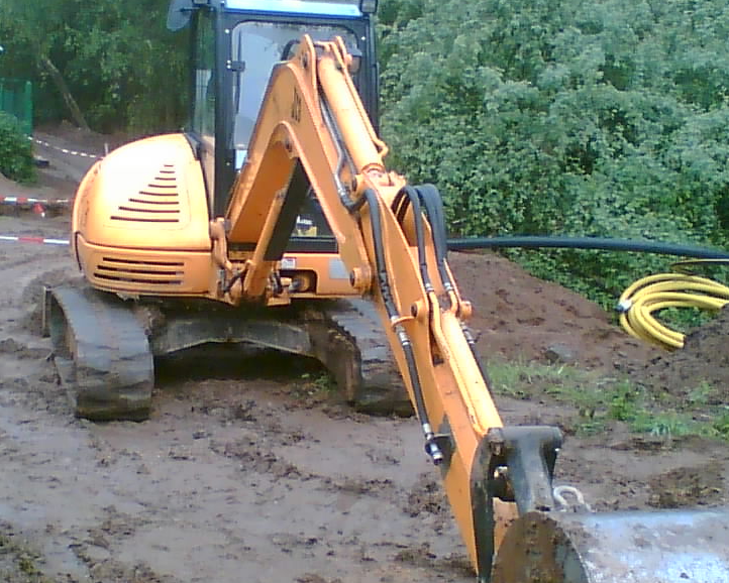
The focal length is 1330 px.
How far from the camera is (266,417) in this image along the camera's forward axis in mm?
8422

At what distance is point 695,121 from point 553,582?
1090 cm

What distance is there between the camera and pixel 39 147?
111 ft

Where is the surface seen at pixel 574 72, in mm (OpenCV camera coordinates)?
(2177, -2281, 13889)

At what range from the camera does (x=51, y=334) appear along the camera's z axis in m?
9.98

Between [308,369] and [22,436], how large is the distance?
7.88ft

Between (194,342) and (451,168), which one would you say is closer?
(194,342)

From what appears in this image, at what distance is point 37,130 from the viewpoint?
37934 mm

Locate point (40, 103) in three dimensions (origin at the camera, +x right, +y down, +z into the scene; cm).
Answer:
(-926, -538, 3808)

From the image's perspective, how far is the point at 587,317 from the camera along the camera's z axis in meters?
12.2

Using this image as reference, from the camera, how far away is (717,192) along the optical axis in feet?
44.9

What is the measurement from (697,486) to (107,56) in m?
21.2

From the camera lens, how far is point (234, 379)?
9.40m

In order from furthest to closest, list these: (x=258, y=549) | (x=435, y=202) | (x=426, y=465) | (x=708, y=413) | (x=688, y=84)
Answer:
(x=688, y=84) → (x=708, y=413) → (x=426, y=465) → (x=258, y=549) → (x=435, y=202)

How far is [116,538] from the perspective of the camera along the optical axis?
6134 mm

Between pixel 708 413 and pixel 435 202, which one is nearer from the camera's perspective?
pixel 435 202

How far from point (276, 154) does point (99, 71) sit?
85.3ft

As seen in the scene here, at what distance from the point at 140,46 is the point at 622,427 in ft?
64.4

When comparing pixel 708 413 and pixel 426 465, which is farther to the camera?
pixel 708 413

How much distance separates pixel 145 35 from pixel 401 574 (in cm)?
2182

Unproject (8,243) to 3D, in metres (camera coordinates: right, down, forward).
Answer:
(-4.74, -0.64, 17.66)

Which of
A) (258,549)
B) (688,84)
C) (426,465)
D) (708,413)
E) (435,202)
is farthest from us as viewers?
(688,84)

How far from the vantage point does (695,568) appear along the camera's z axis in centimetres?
364
